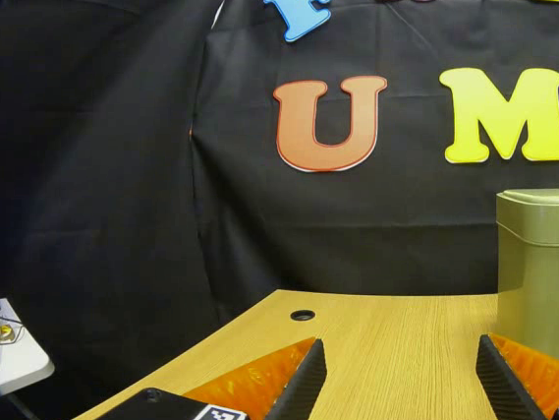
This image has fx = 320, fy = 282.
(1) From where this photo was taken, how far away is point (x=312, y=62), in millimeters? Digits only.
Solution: 776
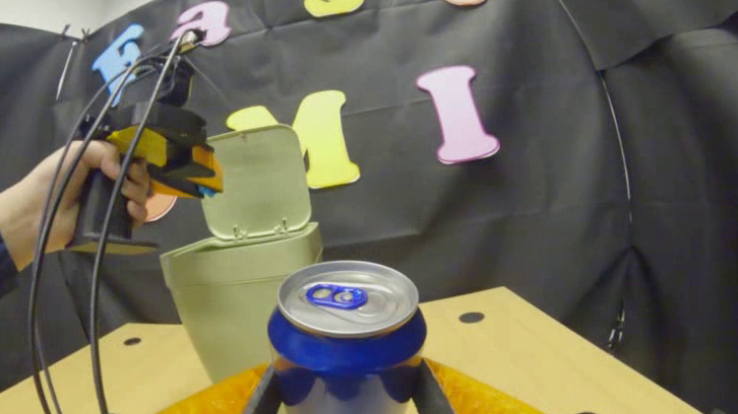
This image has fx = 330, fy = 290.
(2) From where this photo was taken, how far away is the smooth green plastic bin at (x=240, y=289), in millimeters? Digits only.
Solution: 341
